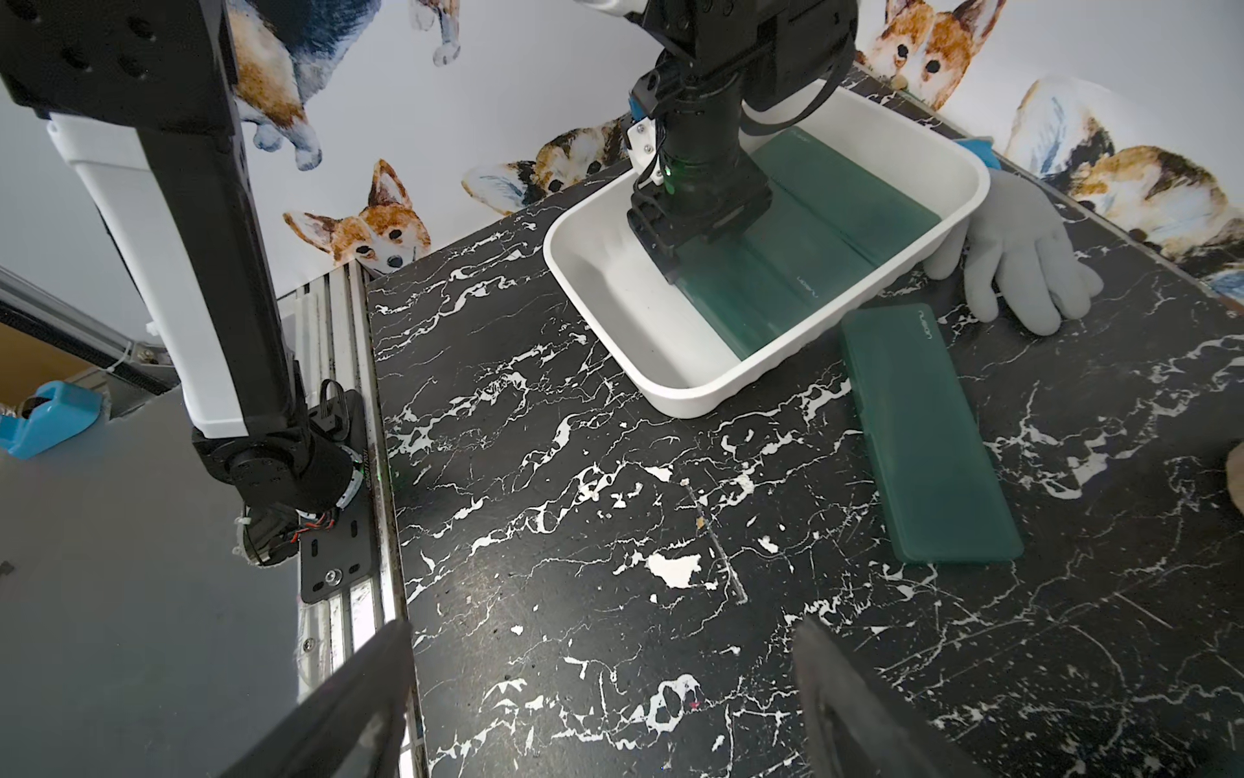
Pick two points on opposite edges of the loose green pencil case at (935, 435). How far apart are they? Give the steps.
Real span: about 7.9 cm
Edges: (870, 460), (975, 420)
Span in pixels = sqrt((975 - 870)^2 + (460 - 420)^2) = 112 px
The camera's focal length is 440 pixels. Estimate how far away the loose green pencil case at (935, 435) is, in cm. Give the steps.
Distance from the camera = focal length * real span / span in pixels = 440 * 7.9 / 112 = 31.0 cm
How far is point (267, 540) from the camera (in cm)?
41.0
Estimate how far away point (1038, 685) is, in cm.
26.9
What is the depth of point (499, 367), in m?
0.467
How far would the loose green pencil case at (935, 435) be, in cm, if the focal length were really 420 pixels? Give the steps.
Distance from the camera = focal length * real span / span in pixels = 420 * 7.9 / 112 = 29.6 cm
